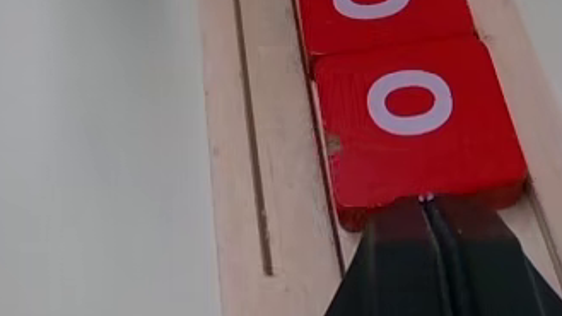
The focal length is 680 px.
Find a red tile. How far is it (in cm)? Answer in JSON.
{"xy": [414, 113], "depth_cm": 11.2}
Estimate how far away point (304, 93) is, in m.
0.128
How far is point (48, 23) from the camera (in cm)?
15.0
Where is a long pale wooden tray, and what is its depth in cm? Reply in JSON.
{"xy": [286, 253], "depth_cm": 11.3}
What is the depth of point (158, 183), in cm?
12.7
